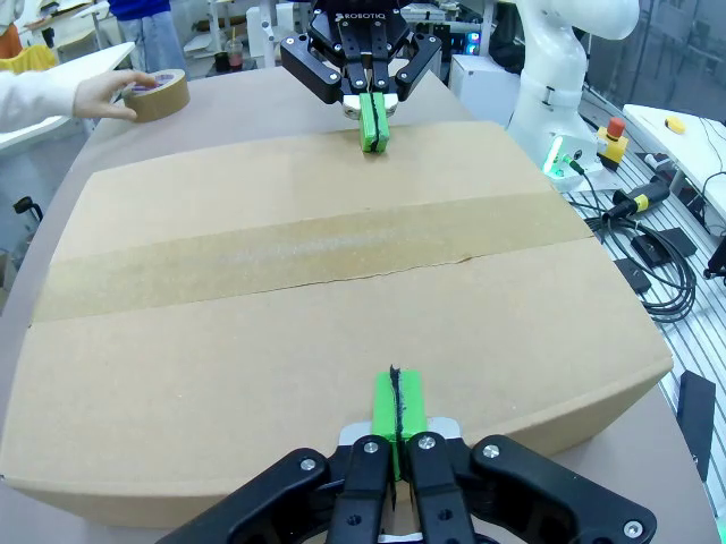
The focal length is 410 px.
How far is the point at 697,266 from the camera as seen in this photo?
556mm

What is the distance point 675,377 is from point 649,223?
325 mm

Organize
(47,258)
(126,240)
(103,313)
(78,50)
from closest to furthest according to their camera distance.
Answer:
(103,313) < (126,240) < (47,258) < (78,50)

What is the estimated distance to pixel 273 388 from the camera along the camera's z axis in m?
0.157

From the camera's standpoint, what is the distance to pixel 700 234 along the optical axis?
2.016ft

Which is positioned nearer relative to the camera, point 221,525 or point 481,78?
point 221,525

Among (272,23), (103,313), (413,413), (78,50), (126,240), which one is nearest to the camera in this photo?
(413,413)

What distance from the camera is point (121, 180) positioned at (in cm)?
26.9

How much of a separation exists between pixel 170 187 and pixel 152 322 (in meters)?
0.120

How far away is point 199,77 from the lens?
2.828 meters

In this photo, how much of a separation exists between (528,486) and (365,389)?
0.280ft

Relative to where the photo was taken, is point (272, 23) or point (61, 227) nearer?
point (61, 227)

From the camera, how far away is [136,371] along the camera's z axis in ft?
0.521

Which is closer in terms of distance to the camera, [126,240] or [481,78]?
[126,240]

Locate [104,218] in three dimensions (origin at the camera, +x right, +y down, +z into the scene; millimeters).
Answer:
(-171, -38, 238)

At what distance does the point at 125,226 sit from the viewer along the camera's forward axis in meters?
0.228

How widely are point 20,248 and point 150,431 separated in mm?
1509

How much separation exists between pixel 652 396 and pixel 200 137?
1.960ft

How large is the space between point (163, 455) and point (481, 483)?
0.117 meters

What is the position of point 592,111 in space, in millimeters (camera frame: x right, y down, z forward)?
(1842, -1293, 2699)

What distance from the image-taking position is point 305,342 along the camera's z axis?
17.1 centimetres

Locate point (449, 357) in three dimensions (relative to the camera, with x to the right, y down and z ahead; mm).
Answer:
(38, 34, 166)

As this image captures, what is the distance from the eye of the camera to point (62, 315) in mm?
185
